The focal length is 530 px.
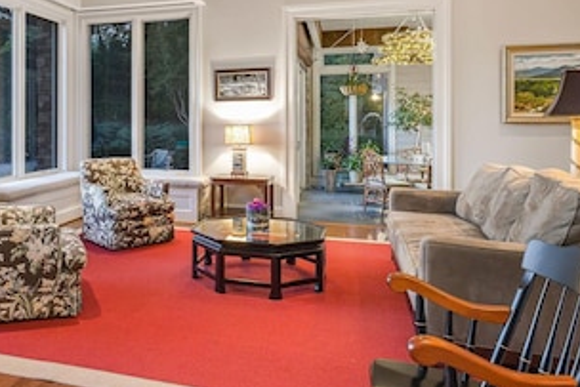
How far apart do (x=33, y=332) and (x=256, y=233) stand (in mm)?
1736

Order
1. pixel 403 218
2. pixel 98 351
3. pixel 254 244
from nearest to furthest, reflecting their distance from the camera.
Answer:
pixel 98 351
pixel 254 244
pixel 403 218

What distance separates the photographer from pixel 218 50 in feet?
20.9

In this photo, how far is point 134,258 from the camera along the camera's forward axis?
4615 mm

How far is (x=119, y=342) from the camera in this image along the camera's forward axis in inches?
117

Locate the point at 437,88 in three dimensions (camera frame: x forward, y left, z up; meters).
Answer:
(6.24, -1.55, 1.18)

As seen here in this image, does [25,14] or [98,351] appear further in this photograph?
[25,14]

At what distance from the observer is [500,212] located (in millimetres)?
3968

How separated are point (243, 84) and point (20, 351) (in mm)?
4350

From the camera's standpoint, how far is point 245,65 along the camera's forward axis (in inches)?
250

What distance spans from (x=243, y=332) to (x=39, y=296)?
4.13 feet

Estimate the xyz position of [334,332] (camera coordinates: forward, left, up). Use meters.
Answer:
(3.37, -0.22, -0.79)

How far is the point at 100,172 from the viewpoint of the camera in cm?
517

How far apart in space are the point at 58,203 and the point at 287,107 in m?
2.93

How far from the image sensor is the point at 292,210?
21.2 feet

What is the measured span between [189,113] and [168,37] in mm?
1021

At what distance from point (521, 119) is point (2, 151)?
5.46m

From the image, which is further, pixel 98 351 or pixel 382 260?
pixel 382 260

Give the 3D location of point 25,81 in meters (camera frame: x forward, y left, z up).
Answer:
(5.41, 2.98, 1.25)

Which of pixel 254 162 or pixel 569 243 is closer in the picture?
pixel 569 243

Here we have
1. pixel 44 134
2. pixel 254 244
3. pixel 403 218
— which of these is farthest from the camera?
pixel 44 134

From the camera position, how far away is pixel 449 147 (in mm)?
6194

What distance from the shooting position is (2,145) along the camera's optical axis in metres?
5.15
